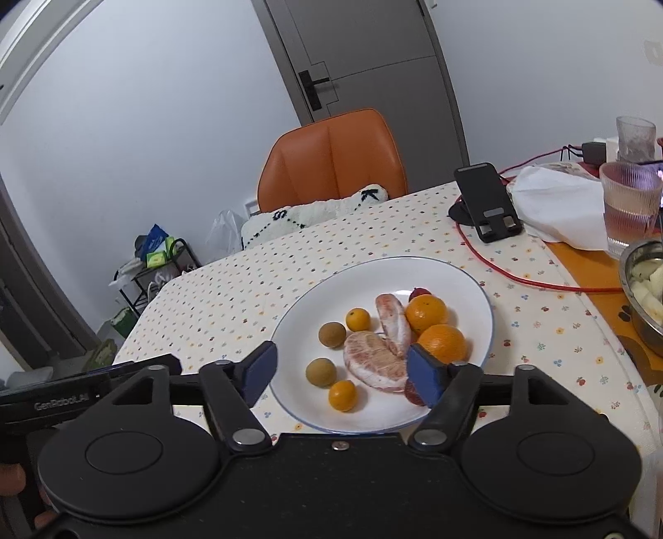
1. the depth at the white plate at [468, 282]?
About 27 centimeters.
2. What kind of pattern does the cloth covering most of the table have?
It has small, scattered colorful motifs on a pale background.
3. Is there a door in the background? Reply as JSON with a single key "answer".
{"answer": "yes"}
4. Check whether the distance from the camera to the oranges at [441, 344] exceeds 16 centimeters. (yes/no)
yes
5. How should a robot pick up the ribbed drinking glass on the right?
Gently, keeping it upright
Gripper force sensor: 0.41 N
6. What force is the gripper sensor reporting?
0.41 N
